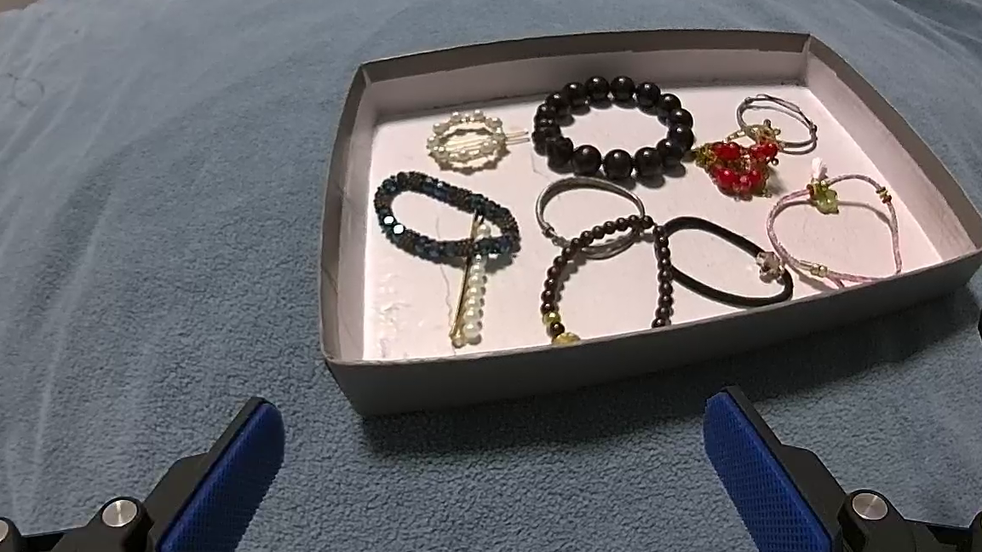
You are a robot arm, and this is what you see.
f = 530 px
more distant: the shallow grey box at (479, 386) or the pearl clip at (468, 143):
the pearl clip
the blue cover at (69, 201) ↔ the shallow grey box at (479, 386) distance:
0.280 m
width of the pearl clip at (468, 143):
0.041 m
